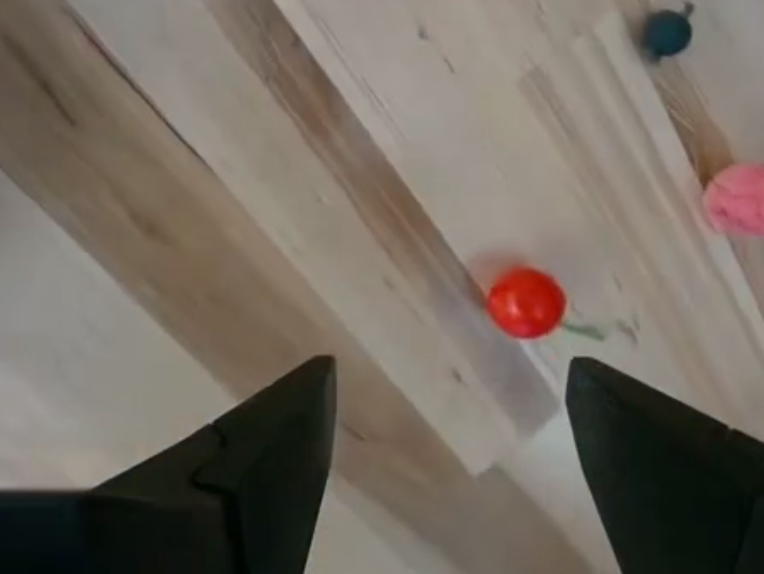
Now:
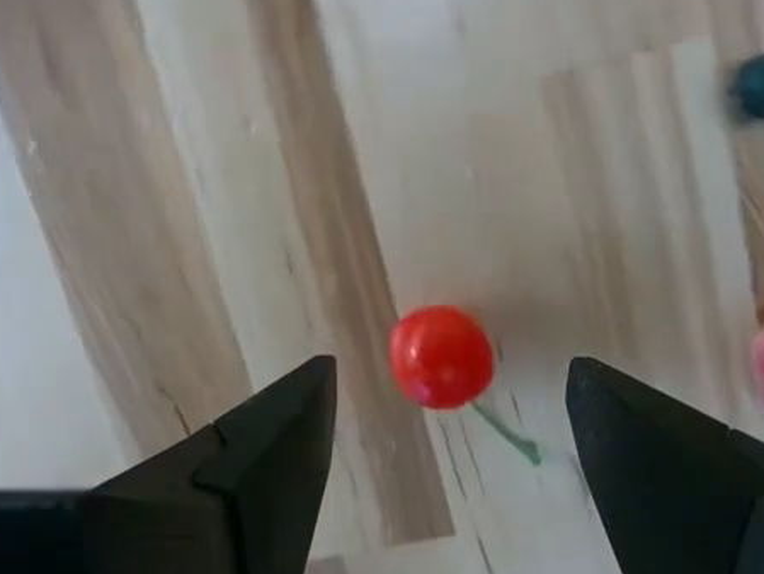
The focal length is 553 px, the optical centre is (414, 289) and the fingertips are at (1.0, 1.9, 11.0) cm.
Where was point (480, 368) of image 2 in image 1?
[558, 303]
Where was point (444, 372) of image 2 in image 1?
[536, 313]
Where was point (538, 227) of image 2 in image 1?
[549, 184]
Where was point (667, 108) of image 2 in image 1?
[605, 69]
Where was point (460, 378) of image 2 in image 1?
[547, 314]
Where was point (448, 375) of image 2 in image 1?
[539, 315]
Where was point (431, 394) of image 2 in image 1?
[529, 330]
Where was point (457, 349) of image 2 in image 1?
[539, 293]
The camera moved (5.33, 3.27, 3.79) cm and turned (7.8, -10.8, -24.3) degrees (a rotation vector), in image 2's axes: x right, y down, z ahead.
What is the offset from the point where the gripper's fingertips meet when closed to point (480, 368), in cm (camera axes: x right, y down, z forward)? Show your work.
Same point in image 1: (558, 303)
Lens distortion: small
Corrected for the turn = (558, 303) rotated by (-7.8, 10.8, 24.3) degrees = (640, 467)
Parallax in x = 640 - 480 = 160 px
Pixels from centre = 640 - 414 = 226 px
Depth = (focal length * move right - pixels from centre * move ahead) / parallax = (553 * 5.33 - 226 * 3.79) / 160 = (2947.49 - 856.54) / 160 = 2090.95 / 160 = 13.1 cm
Right of the camera = (x - centre x) * depth / focal length = (480 - 414) * 13.1 / 553 = 1.6 cm
Down from the camera = (y - centre y) * depth / focal length = (368 - 289) * 13.1 / 553 = 1.9 cm
Offset = (right, down, depth) - fingertips = (1.6, 1.9, 13.1) - (1.0, 1.9, 11.0) = (0.6, 0.0, 2.1) cm
Would closing now pinch that exact spot? no
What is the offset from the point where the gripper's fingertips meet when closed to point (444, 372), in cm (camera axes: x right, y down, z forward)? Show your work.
Same point in image 1: (536, 313)
Lens distortion: small
Corrected for the turn = (536, 313) rotated by (-7.8, 10.8, 24.3) degrees = (613, 467)
Parallax in x = 613 - 444 = 169 px
Pixels from centre = 613 - 414 = 199 px
Depth = (focal length * move right - pixels from centre * move ahead) / parallax = (553 * 5.33 - 199 * 3.79) / 169 = (2947.49 - 754.21) / 169 = 2193.28 / 169 = 13.0 cm
Right of the camera = (x - centre x) * depth / focal length = (444 - 414) * 13.0 / 553 = 0.7 cm
Down from the camera = (y - centre y) * depth / focal length = (372 - 289) * 13.0 / 553 = 2.0 cm
Offset = (right, down, depth) - fingertips = (0.7, 2.0, 13.0) - (1.0, 1.9, 11.0) = (-0.3, 0.1, 2.0) cm
Would closing now pinch that exact spot? no
